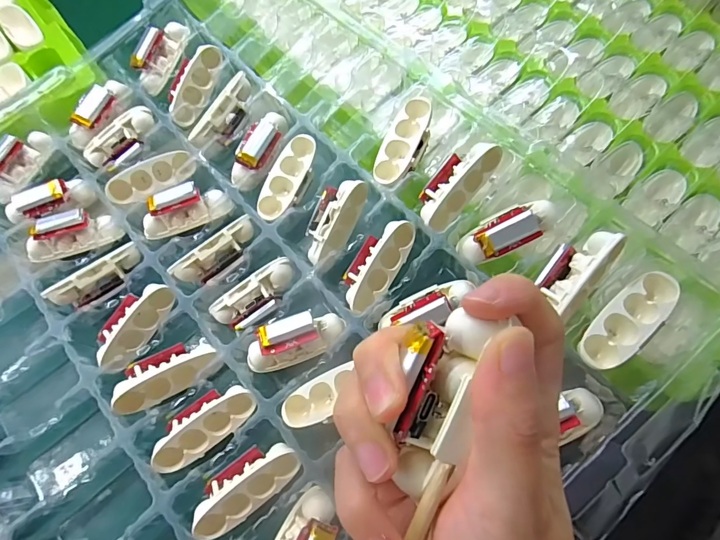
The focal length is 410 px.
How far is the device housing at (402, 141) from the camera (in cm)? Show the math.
Edges: (427, 98), (383, 185)
Actual span ≈ 6.5 cm
Span in the image = √((427 - 383)² + (185 - 98)²) = 97 px
Depth = focal length × actual span / span in the image = 410 × 6.5 / 97 = 27.5 cm
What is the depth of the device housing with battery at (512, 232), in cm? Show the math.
Edges: (459, 254), (555, 209)
Actual span ≈ 6.3 cm
Span in the image = √((555 - 459)² + (254 - 209)²) = 106 px
Depth = focal length × actual span / span in the image = 410 × 6.3 / 106 = 24.4 cm
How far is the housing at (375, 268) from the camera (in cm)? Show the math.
Edges: (409, 221), (351, 311)
Actual span ≈ 6.8 cm
Span in the image = √((409 - 351)² + (311 - 221)²) = 107 px
Depth = focal length × actual span / span in the image = 410 × 6.8 / 107 = 26.1 cm
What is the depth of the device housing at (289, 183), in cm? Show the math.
Edges: (311, 136), (263, 219)
Actual span ≈ 6.8 cm
Span in the image = √((311 - 263)² + (219 - 136)²) = 96 px
Depth = focal length × actual span / span in the image = 410 × 6.8 / 96 = 29.0 cm
